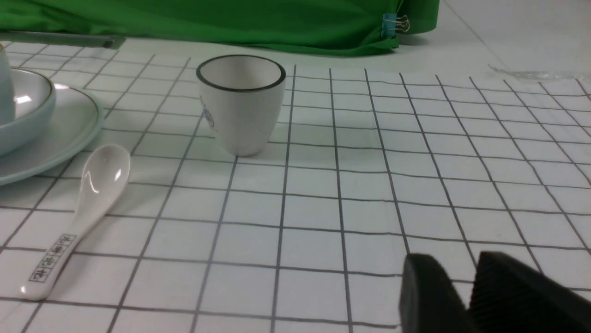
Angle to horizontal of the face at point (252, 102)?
83 degrees
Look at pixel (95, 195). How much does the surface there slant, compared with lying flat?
14 degrees
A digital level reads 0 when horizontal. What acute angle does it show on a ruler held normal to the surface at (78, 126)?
73 degrees
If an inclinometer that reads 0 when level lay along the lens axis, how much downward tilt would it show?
36 degrees
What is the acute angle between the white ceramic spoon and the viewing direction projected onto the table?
3 degrees
